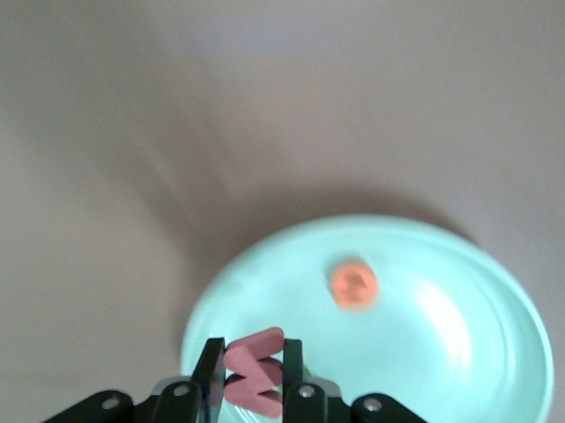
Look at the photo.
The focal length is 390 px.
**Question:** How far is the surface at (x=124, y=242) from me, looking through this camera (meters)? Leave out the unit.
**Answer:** 0.223

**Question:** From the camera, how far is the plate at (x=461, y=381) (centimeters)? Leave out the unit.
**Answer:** 22.4

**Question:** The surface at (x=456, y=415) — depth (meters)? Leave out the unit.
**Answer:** 0.229

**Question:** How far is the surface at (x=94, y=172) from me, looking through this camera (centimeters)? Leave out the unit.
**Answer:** 21.3

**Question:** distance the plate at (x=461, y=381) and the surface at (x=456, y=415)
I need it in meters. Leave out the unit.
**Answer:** 0.024

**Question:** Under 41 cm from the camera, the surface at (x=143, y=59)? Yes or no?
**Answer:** Yes.

